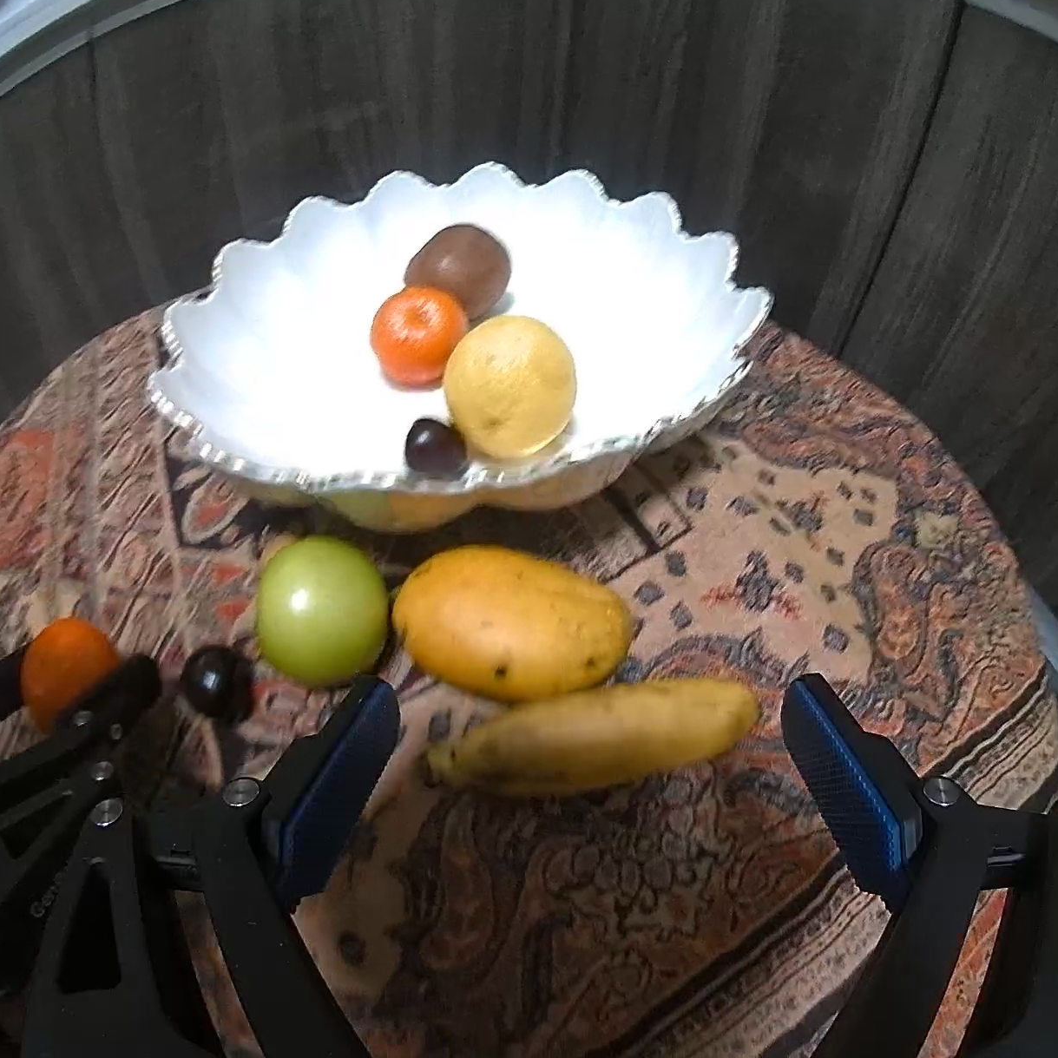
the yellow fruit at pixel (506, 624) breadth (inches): 2
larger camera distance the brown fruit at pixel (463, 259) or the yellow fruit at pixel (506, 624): brown fruit
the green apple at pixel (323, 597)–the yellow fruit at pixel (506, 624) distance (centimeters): 6
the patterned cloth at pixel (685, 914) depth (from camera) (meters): 0.13
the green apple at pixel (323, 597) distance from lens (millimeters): 145
